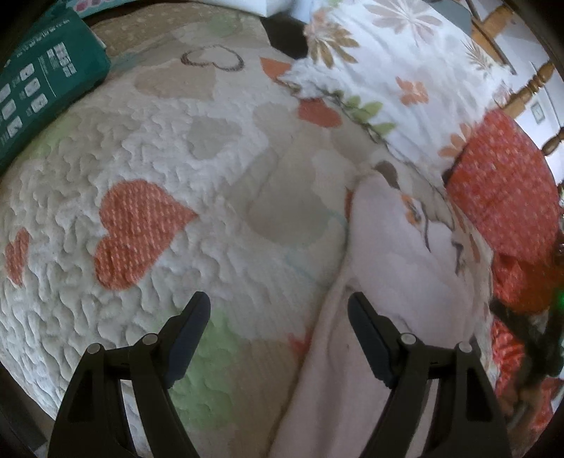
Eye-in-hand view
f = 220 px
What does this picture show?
A black two-fingered gripper is held over a bed where a pale pink cloth item lies on a quilt with heart shapes.
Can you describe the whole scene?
A quilted bedspread with red hearts and muted patches covers a bed, and a pale pink cloth item lies on its right side. A white pillow with a floral print and a red patterned fabric are near the top right, beside turned wooden posts. A dark green object with pale markings sits at the top left, and two black gripper fingers point in from the bottom.
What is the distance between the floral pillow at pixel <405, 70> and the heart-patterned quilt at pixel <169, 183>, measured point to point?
roughly 43.2 centimeters
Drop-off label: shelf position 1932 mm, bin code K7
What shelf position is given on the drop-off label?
The shelf position is 1932 mm.
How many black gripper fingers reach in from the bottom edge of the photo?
Two
